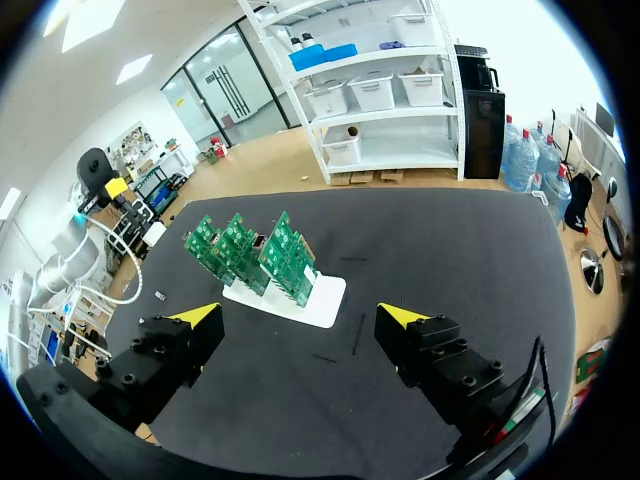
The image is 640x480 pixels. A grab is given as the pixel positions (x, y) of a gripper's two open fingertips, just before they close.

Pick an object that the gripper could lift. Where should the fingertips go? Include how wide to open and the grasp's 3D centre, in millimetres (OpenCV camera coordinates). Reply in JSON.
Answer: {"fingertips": [[268, 282], [297, 225]], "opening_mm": 77, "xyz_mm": [-25, 21, 230]}

